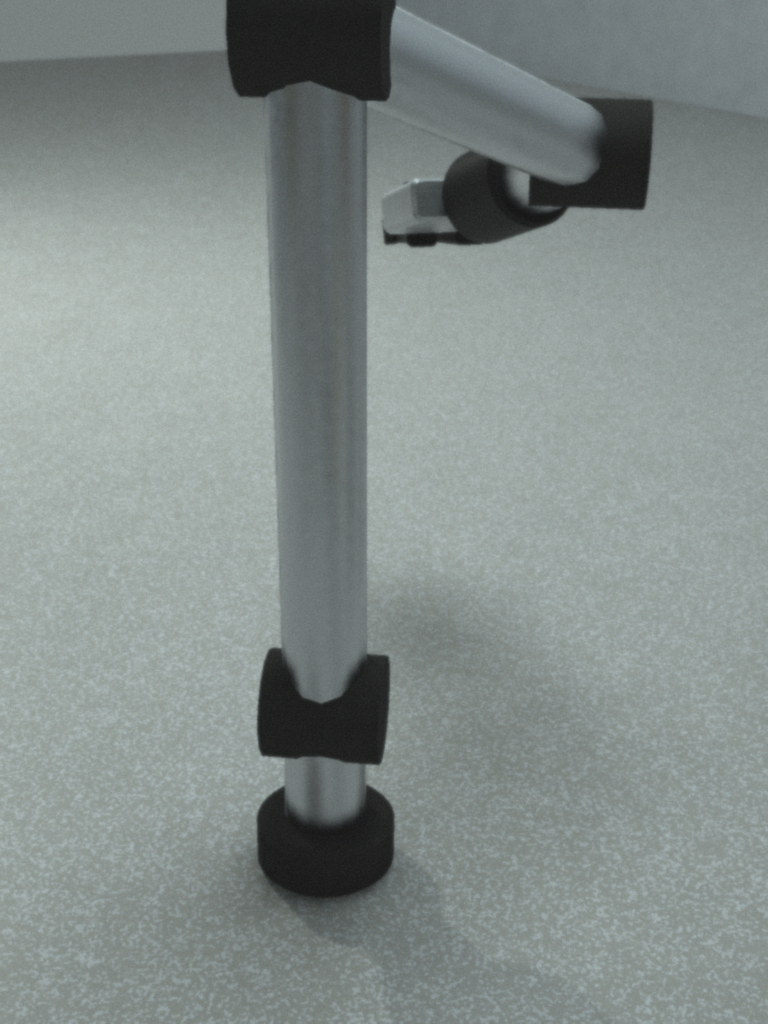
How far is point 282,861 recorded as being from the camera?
2.806 feet

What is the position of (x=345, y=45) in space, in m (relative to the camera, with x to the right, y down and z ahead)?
(-0.017, -0.208, 0.640)

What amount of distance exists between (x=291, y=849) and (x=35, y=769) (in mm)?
226

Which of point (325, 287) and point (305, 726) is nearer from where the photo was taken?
point (325, 287)

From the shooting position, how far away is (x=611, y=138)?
2.743 ft

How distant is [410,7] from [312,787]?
4.62 meters

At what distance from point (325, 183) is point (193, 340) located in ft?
4.06

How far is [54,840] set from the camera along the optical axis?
90.9 cm

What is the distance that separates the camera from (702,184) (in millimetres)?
2938

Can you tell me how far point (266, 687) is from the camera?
2.708 ft

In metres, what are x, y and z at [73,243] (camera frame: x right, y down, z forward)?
(-0.517, -0.447, 2.386)

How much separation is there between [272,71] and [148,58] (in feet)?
14.62

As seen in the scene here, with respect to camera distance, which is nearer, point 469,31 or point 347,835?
point 347,835

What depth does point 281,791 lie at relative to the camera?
0.90m

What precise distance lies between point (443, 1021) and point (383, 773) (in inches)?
9.25

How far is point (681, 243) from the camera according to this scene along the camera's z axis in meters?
2.45

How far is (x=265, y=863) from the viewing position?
0.87 metres

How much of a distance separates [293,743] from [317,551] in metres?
0.13

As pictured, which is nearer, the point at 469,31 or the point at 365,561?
the point at 365,561

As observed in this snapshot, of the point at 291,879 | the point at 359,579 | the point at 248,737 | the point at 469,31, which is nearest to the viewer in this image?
the point at 359,579

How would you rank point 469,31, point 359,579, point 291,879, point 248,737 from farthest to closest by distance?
point 469,31
point 248,737
point 291,879
point 359,579

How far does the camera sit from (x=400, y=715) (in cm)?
105.1

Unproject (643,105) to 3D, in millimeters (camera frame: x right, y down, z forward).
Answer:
(153, -240, 845)
